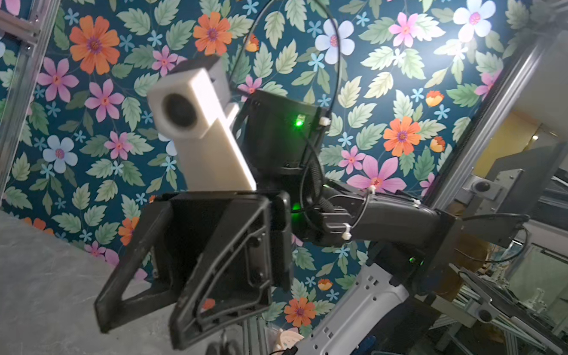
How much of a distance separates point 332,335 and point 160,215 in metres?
0.40

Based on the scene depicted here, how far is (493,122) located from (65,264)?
3.373 ft

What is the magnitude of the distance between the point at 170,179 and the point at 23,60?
418mm

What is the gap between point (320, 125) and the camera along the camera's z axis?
284mm

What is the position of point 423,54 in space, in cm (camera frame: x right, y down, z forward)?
(30.4, -26.0, 75.0)

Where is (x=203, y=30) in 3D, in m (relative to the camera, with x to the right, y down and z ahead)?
(-0.189, -0.316, 0.654)

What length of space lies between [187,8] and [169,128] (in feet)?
1.98

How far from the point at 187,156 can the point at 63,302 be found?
1.678 ft

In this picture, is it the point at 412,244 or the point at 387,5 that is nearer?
the point at 412,244

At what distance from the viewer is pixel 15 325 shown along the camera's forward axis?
37.4cm

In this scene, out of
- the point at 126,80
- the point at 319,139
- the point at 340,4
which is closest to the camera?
the point at 319,139

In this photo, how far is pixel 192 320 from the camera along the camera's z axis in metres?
0.12

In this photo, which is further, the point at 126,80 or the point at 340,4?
the point at 340,4

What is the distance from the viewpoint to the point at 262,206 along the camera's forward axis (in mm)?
164

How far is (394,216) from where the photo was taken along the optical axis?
39.5 centimetres

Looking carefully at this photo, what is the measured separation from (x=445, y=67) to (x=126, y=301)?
0.82 metres

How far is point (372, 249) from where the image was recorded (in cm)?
51.3

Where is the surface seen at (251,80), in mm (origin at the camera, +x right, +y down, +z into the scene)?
(-83, -214, 691)

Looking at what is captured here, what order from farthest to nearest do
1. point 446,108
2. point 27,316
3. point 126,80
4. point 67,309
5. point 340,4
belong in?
point 446,108 > point 340,4 > point 126,80 > point 67,309 > point 27,316

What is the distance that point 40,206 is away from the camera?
0.64 metres

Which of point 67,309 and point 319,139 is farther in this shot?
point 67,309

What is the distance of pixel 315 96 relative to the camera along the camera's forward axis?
72.2cm

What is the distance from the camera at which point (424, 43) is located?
745mm
